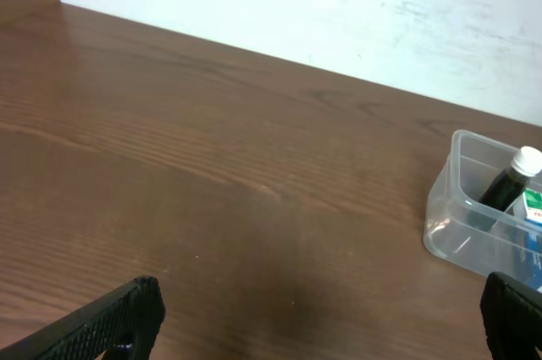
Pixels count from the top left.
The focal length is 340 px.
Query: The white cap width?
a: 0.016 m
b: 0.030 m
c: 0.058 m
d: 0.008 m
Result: b
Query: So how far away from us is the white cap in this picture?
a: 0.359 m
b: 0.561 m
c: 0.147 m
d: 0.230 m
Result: a
